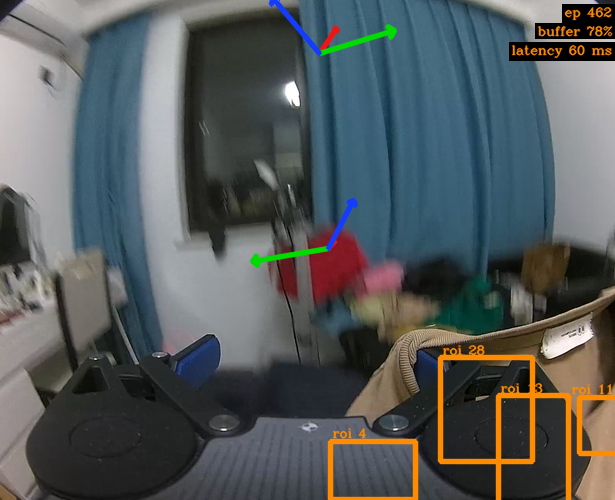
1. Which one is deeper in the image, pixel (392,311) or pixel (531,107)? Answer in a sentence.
Depth comparison of pixel (531,107) and pixel (392,311): the farther is pixel (531,107).
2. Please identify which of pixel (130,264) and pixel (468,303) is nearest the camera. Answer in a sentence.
Measured from the camera, the closer of pixel (130,264) and pixel (468,303) is pixel (468,303).
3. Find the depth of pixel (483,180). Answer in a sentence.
The range from the camera to pixel (483,180) is 1.43 m.
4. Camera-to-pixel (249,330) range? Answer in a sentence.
In this image, the depth of pixel (249,330) is roughly 1.73 m.
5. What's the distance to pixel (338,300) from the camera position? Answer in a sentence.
The estimated depth of pixel (338,300) from the camera is 1.34 m.
